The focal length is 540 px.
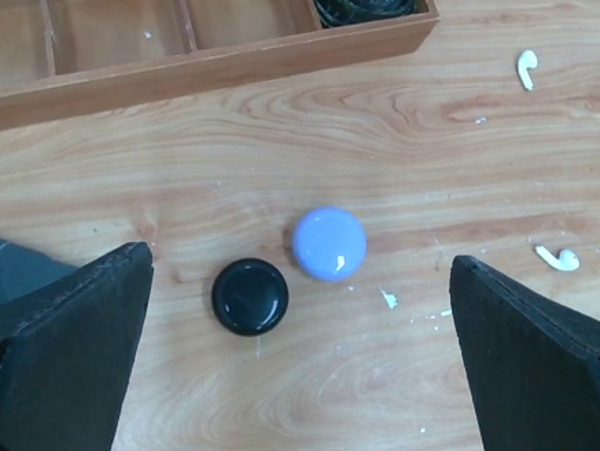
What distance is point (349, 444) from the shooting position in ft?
1.143

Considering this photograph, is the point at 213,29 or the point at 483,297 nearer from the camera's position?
the point at 483,297

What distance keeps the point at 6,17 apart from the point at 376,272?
0.312 metres

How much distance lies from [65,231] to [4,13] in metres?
0.161

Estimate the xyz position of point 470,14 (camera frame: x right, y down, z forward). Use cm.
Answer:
(14.1, -17.5, 43.4)

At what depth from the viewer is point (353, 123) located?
39.5cm

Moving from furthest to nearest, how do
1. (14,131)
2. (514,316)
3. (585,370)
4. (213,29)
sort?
1. (213,29)
2. (14,131)
3. (514,316)
4. (585,370)

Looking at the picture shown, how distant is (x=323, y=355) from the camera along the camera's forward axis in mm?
357

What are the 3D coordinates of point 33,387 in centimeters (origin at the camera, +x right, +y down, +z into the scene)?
(-4.4, 2.7, 9.0)

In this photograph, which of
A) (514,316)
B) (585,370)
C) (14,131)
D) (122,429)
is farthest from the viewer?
(14,131)

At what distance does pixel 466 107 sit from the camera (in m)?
0.415

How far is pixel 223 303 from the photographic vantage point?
33.4 centimetres

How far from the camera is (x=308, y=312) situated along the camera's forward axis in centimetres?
36.1

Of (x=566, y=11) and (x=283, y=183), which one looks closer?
(x=283, y=183)

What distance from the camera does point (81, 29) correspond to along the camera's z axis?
0.368 metres

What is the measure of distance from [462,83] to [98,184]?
0.283m

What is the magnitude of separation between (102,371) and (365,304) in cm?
26.6

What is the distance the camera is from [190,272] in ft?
1.156

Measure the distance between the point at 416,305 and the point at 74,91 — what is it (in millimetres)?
264

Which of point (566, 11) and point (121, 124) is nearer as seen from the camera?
point (121, 124)

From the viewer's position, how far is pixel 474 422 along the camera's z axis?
0.366 metres

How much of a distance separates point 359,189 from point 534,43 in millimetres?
207

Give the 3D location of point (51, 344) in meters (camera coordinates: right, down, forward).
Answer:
(-0.044, 0.021, 0.095)
